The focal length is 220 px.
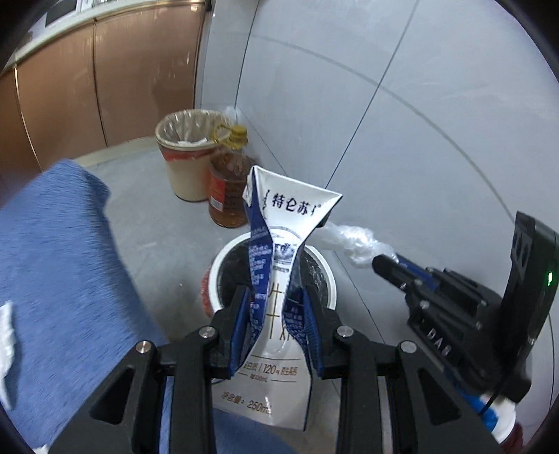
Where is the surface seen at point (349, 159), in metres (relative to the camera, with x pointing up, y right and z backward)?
(0.129, 0.122, -0.333)

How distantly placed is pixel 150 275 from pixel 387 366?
2.271 feet

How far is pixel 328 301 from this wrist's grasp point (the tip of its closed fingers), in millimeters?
311

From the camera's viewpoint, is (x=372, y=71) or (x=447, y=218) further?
(x=372, y=71)

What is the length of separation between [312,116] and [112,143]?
0.944m

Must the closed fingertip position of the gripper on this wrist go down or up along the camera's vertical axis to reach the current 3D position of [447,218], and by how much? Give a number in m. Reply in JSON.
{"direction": "up", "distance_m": 0.056}

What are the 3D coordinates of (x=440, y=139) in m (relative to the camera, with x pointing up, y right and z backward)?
(0.114, 0.195, -0.182)

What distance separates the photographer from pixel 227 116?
27.23 inches

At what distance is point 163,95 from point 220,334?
1.012 meters

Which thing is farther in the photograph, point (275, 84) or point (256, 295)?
point (275, 84)

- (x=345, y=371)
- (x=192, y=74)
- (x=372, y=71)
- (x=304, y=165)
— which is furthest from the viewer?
(x=192, y=74)

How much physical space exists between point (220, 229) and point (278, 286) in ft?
2.196

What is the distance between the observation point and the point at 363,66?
234mm

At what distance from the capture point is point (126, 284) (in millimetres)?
166

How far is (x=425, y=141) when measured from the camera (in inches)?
7.92

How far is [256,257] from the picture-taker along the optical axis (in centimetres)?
11.8

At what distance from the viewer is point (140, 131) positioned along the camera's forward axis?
2.553ft

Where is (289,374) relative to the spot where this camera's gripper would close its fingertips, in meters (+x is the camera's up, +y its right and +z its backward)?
(-0.032, 0.006, 0.042)

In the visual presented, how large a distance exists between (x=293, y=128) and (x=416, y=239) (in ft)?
1.162

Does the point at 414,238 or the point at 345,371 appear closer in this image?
the point at 345,371

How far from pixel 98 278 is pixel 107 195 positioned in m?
0.192

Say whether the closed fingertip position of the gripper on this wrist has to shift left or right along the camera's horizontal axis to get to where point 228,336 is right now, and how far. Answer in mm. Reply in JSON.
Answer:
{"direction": "left", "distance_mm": 19}

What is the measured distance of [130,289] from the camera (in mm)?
167

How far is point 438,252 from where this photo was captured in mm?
222

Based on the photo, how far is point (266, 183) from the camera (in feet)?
0.402

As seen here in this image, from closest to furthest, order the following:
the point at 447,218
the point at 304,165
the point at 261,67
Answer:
the point at 447,218, the point at 304,165, the point at 261,67

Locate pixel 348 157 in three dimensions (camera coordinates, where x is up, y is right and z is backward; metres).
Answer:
(0.133, 0.122, -0.333)
